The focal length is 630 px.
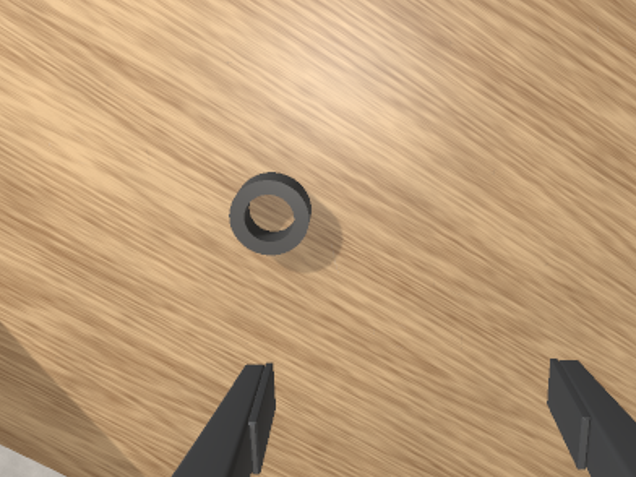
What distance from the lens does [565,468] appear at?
48.6cm

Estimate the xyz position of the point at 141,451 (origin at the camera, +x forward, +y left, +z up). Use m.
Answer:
(0.505, 0.133, -0.162)

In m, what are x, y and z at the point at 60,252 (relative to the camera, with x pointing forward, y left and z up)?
(0.447, 0.174, -0.009)

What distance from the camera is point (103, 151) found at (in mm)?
419

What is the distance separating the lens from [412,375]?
0.465 metres

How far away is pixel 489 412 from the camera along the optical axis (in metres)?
0.472

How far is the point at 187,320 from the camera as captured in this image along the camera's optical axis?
1.510 ft

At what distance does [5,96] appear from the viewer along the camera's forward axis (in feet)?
1.345

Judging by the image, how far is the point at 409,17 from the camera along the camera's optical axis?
0.373 metres

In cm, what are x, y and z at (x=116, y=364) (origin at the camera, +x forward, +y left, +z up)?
(47.7, 14.5, -9.0)

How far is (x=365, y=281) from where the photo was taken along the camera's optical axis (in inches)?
17.31

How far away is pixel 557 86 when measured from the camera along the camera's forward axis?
0.381 m
